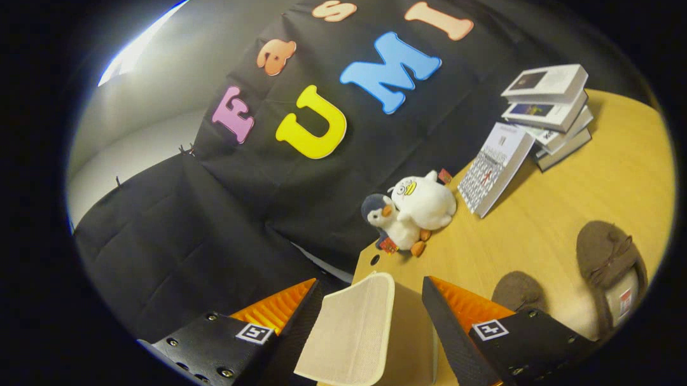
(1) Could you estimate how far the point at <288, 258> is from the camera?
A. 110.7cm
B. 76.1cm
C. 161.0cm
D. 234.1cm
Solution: A
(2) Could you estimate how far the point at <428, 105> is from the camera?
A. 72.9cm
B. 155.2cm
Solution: A
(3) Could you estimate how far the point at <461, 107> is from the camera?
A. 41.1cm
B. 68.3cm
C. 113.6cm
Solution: B
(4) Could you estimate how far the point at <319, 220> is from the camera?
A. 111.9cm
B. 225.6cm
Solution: A
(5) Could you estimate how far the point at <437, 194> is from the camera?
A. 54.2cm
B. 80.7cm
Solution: A
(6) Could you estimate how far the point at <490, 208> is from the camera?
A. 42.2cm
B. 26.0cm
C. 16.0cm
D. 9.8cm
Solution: A
